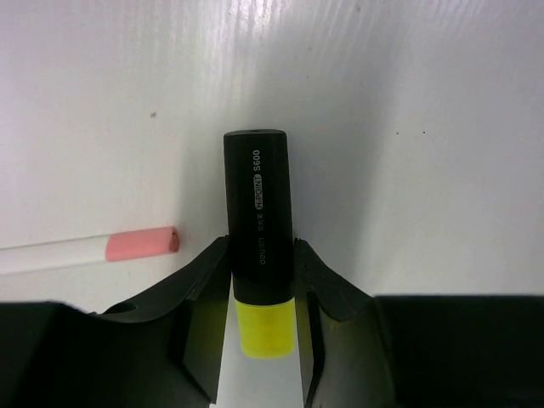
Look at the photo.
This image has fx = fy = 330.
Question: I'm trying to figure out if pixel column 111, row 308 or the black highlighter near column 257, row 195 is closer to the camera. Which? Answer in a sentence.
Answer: Of pixel column 111, row 308 and the black highlighter near column 257, row 195, the one in front from the camera's view is pixel column 111, row 308.

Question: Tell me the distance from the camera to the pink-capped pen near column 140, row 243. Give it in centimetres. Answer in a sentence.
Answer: From the viewpoint of this photo, the pink-capped pen near column 140, row 243 is 14.9 cm away.

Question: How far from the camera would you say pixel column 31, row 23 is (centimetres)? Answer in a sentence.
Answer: The z-distance from the camera to pixel column 31, row 23 is 11.8 cm.

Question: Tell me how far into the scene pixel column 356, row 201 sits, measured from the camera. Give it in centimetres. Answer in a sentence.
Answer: Looking through the camera, pixel column 356, row 201 is about 14.5 cm away.

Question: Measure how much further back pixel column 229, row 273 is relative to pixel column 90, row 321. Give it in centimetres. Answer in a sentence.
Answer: From the viewpoint, pixel column 229, row 273 is farther than pixel column 90, row 321 by approximately 9.1 cm.

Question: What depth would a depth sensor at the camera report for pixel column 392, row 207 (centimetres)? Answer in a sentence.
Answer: Pixel column 392, row 207 appears at a camera distance of 14.6 cm.

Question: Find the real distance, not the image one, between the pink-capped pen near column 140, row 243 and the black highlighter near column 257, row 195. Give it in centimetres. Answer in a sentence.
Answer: From the pink-capped pen near column 140, row 243 to the black highlighter near column 257, row 195 it is 6.2 cm.

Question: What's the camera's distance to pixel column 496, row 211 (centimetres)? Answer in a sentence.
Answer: The camera sees pixel column 496, row 211 at a depth of 14.6 cm.

